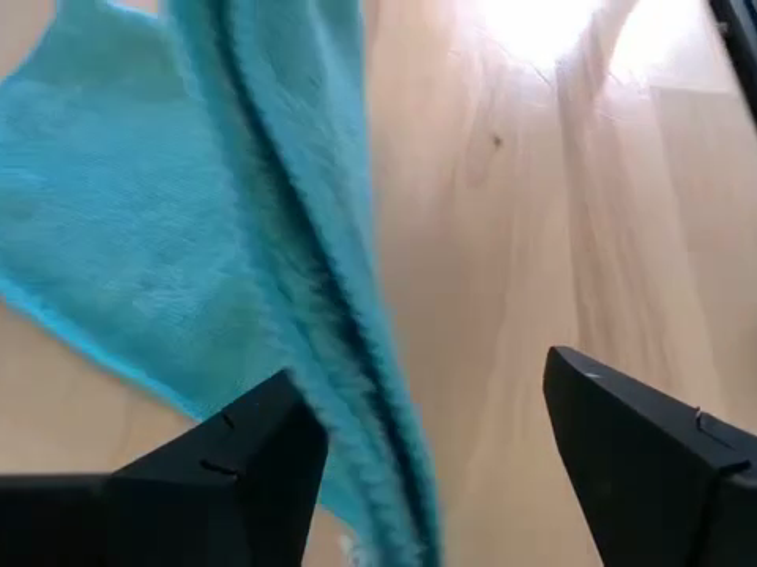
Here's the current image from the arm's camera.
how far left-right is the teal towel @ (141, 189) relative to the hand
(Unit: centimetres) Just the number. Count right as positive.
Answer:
-10.8
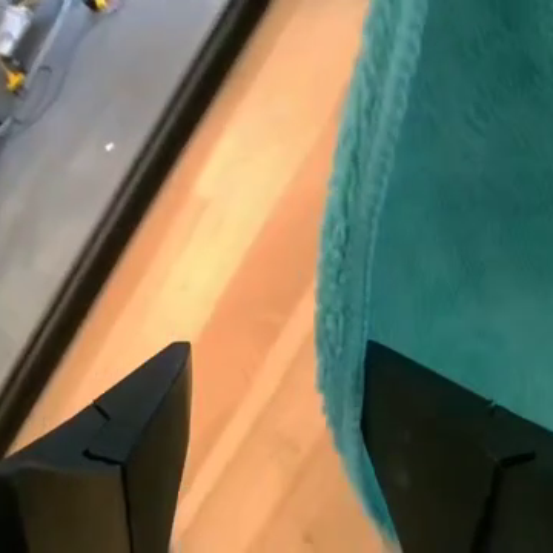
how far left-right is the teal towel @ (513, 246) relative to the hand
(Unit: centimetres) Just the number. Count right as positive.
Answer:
7.6
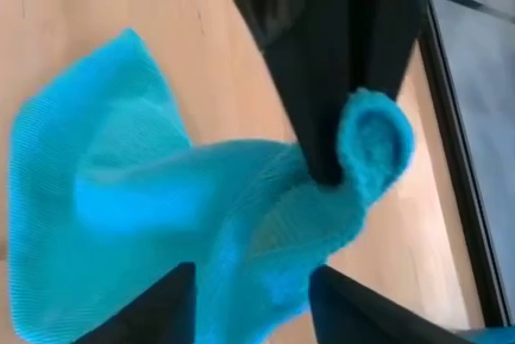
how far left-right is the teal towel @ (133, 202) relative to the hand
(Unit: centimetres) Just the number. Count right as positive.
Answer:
-6.2
